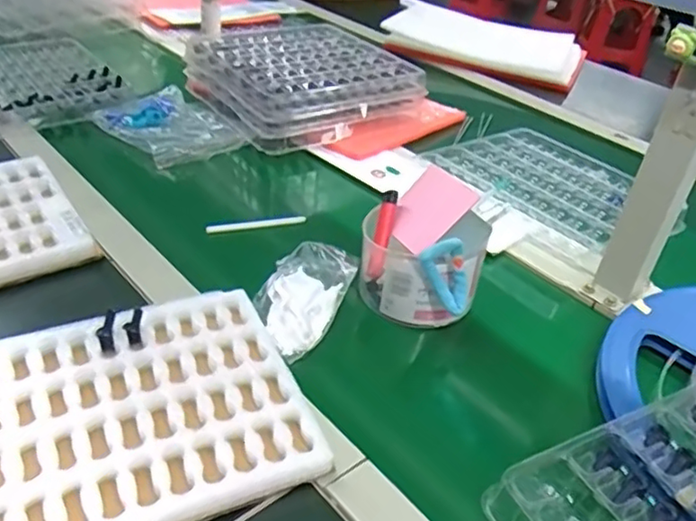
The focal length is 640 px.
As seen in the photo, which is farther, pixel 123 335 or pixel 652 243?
pixel 652 243

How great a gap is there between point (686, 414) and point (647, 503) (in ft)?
0.299

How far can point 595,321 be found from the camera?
661mm

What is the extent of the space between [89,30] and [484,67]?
0.683 meters

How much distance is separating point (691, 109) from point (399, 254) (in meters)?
0.263

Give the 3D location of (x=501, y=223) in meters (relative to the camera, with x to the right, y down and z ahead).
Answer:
(0.164, -0.040, 0.685)

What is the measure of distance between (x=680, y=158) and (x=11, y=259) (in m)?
0.577

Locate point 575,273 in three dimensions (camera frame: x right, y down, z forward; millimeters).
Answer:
(229, 13, 643)

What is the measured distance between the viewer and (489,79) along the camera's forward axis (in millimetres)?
1152

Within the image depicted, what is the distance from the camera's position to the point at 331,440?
438 mm

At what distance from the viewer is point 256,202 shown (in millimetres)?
874

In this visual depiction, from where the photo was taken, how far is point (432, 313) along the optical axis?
57.3 cm

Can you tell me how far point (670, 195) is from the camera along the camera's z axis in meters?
0.553

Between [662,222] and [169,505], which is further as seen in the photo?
[662,222]

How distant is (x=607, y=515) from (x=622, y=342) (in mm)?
192

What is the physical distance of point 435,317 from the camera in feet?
1.889

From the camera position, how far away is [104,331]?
492mm

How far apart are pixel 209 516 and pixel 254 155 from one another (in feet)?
1.782

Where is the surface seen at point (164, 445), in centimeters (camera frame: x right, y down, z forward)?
(-11.9, 12.0, 41.4)

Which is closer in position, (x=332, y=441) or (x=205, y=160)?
(x=332, y=441)

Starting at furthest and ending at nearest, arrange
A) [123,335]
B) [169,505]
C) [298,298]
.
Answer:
[298,298], [123,335], [169,505]

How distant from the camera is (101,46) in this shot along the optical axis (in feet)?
3.631

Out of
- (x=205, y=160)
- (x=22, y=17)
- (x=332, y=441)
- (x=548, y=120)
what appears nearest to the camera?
(x=332, y=441)
